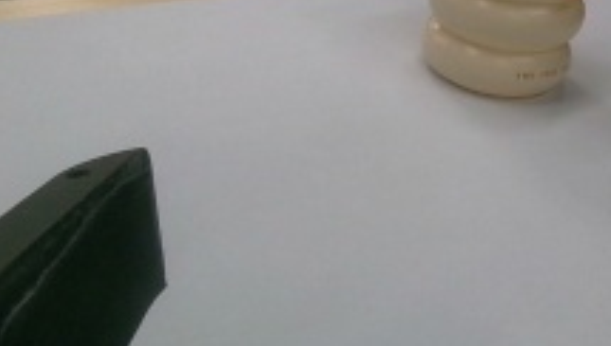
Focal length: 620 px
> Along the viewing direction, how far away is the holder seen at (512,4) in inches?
That's 13.6 in.
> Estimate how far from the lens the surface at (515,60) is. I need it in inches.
I'd estimate 14.3 in.
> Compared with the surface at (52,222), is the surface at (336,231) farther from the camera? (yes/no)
yes
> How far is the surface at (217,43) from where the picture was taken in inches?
Roughly 16.7 in.
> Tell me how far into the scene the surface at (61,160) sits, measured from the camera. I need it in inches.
The surface at (61,160) sits about 12.1 in away.
